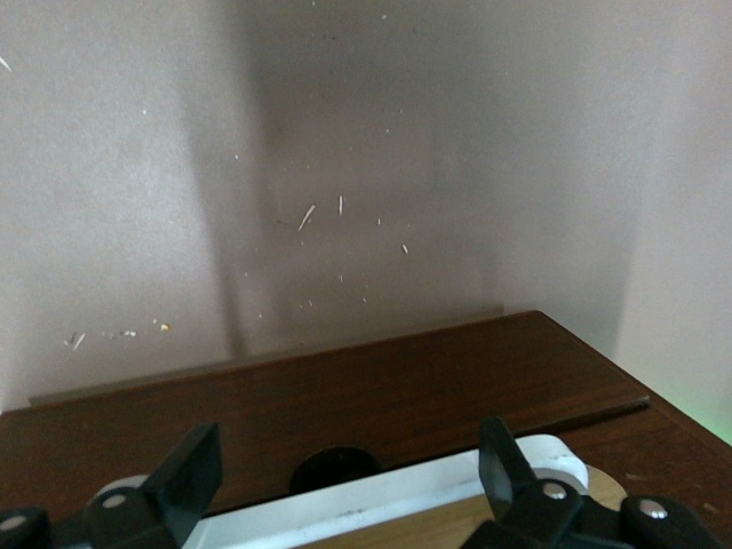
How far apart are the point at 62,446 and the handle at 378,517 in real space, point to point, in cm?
Roughly 17.5 cm.

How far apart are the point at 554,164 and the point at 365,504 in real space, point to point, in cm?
Roughly 23.9 cm.

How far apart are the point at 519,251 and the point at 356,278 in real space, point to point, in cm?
Roughly 11.5 cm.

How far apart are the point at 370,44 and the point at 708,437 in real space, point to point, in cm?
Roughly 25.3 cm.

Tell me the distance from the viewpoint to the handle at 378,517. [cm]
Its depth is about 14.2 cm.

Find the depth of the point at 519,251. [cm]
I'd estimate 30.3 cm.

